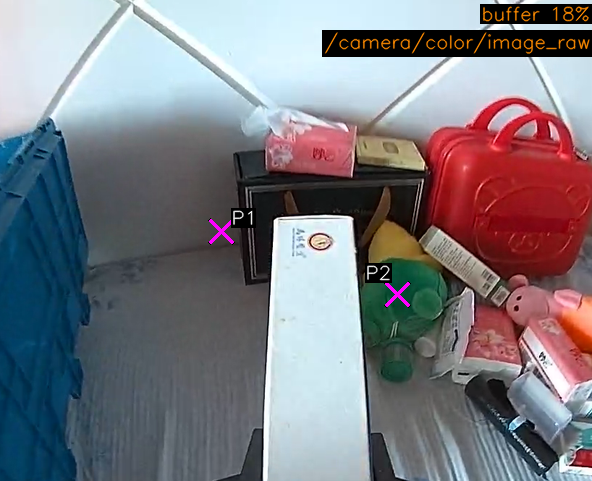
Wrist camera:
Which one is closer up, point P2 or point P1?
point P2

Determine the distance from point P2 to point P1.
~35.8 centimetres

